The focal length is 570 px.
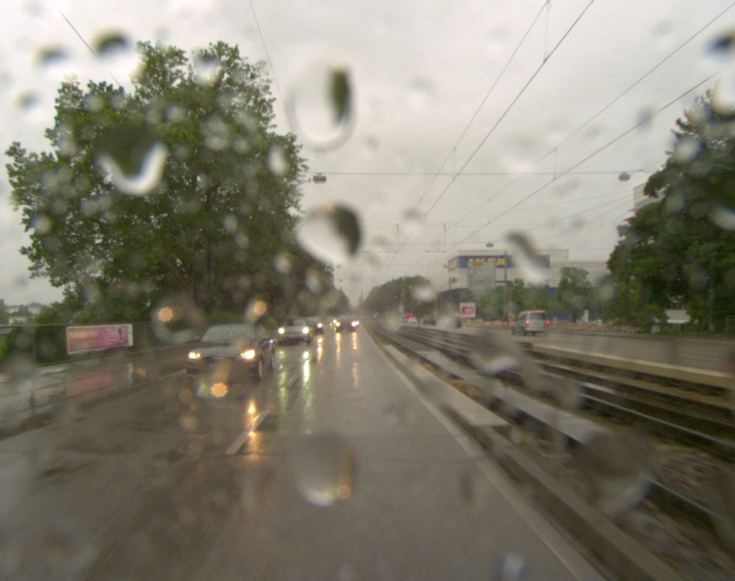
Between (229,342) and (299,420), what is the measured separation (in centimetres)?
462

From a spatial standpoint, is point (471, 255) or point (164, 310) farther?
point (471, 255)

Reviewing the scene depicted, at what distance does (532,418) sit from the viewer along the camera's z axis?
9.23 meters

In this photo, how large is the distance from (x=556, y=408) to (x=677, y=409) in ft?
6.23

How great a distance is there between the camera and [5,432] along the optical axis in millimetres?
7433

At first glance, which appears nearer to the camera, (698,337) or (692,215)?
(698,337)

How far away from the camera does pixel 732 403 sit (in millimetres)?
10581

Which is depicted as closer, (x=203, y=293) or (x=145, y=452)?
(x=145, y=452)

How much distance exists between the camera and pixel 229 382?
12.6 meters

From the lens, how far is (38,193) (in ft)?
84.0

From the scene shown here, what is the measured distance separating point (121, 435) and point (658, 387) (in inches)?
442

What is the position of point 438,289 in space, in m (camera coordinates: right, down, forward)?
(8.61, 0.11, 72.85)

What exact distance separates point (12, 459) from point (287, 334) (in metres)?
23.0

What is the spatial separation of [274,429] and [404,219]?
26.7 metres

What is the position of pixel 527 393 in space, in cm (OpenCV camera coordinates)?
(333, 221, 1223)

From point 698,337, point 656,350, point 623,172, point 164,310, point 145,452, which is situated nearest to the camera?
point 145,452

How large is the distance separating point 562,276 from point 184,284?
40.2m

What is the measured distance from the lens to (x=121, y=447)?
7.00 m

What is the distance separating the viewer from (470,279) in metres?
72.1

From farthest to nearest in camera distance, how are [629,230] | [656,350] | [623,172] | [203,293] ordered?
[629,230] > [203,293] > [623,172] > [656,350]

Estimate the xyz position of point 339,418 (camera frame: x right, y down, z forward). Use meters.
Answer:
(-0.45, 1.89, 8.31)

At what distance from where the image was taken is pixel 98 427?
823 centimetres

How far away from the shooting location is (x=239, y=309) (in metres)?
50.3
